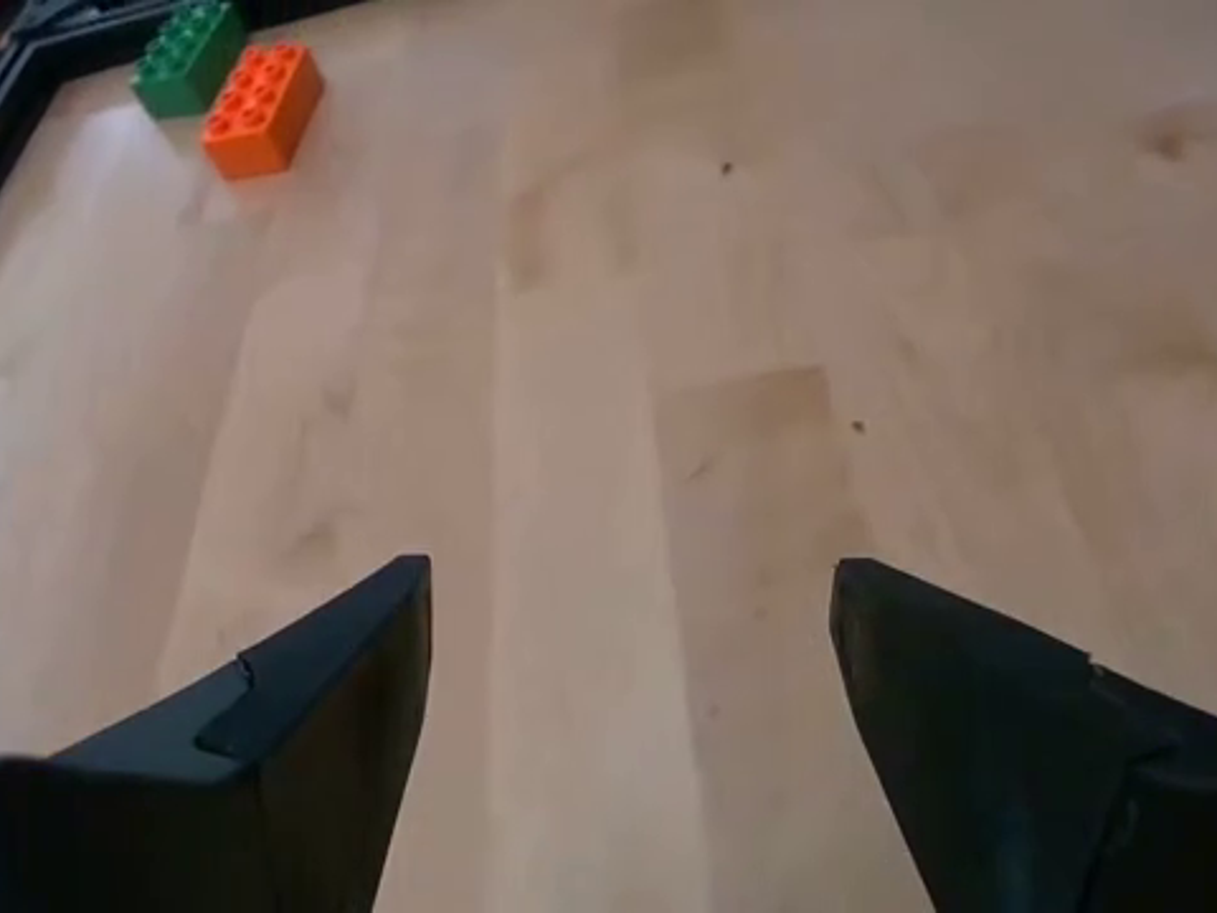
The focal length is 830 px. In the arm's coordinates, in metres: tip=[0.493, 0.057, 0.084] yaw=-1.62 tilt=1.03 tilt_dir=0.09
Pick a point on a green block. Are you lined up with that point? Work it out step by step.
Green block: at (191, 51)
Going straight down, the gripper lands at: (700, 793)
Error right in the picture ≈ -0.201 m
Error up in the picture ≈ 0.339 m
Picture right, in the arm's axes = (cos(yaw), sin(yaw)) = (cos(-1.62), sin(-1.62)) = (-0.049, -0.999)
Picture up, in the arm's axes = (-sin(yaw), cos(yaw)) = (0.999, -0.049)
Move = error right * picture right + error up * picture up = -0.201 * (-0.049, -0.999) + 0.339 * (0.999, -0.049) = (0.349, 0.184) m
Target = tip + move = (0.493, 0.057) + (0.349, 0.184) = (0.842, 0.241) m
Length of the move = sqrt(0.349^2 + 0.184^2) = 0.395 m
Lined up (within 0.02 m)? 0.395 >= 0.02, so no
